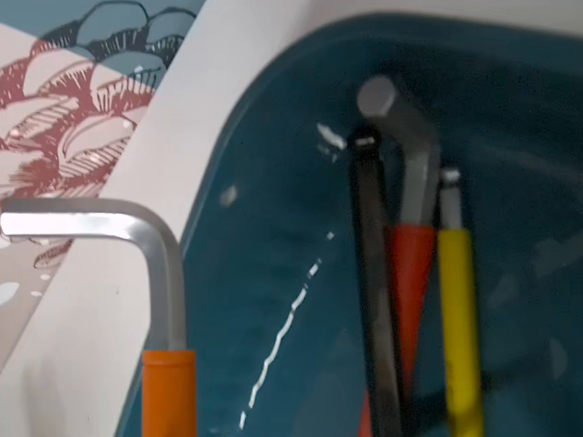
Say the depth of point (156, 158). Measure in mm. 304 millimeters
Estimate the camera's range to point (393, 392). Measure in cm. 15.6 centimeters
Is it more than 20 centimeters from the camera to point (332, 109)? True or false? False
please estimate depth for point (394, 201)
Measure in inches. 6.9 inches
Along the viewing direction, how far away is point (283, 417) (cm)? 20.6 centimeters
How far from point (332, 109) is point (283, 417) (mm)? 127 millimeters
